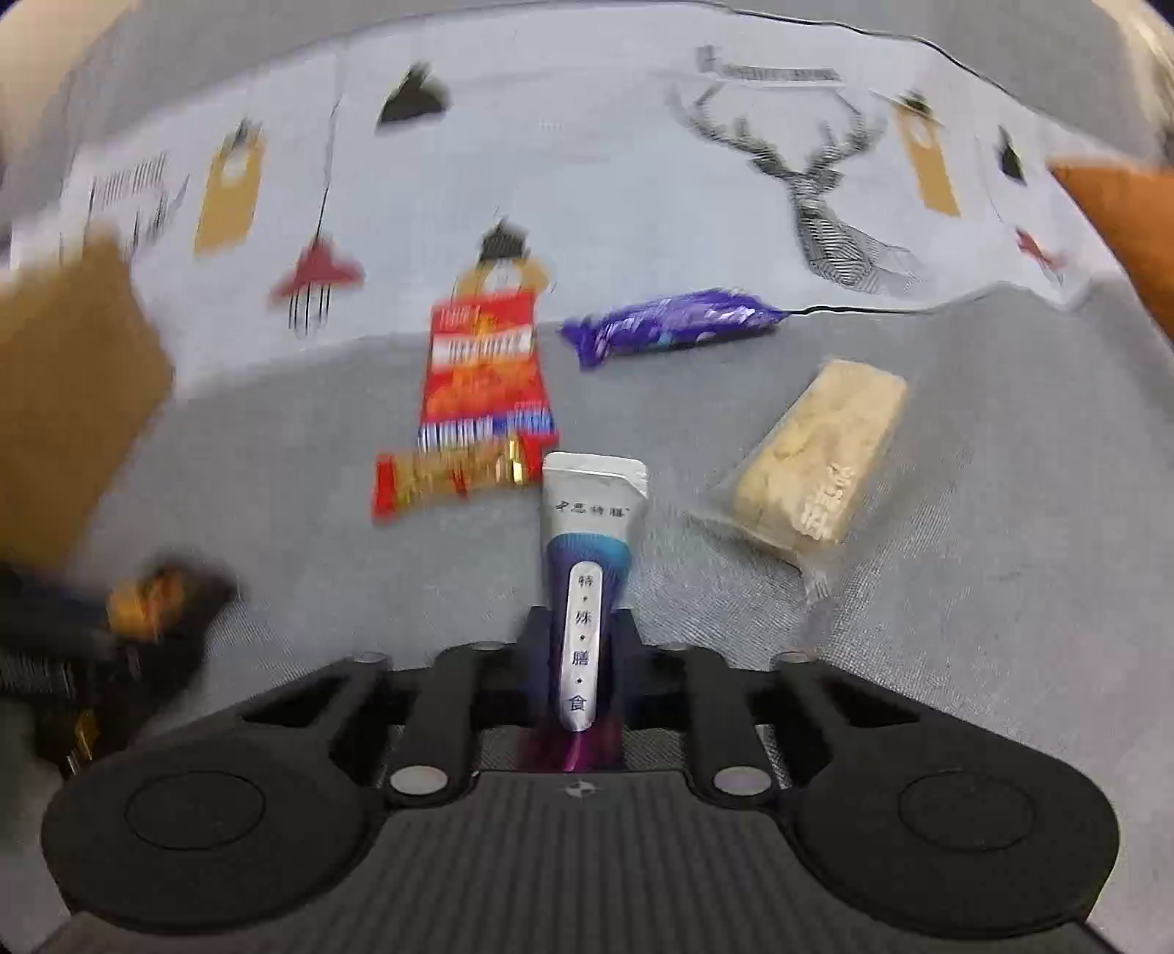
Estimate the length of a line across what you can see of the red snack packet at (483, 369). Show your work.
True span ≈ 5.7 cm
Edges: (427, 373), (539, 367)
Span in the image = √((539 − 427)² + (373 − 367)²) = 112 px
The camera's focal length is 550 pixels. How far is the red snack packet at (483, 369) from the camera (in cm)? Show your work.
Depth = focal length × true span / span in the image = 550 × 5.7 / 112 = 28.0 cm
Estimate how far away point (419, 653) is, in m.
0.166
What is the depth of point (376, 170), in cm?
32.9
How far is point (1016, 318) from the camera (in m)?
0.284
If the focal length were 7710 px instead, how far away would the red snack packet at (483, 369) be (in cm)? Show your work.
Depth = focal length × true span / span in the image = 7710 × 5.7 / 112 = 392.4 cm
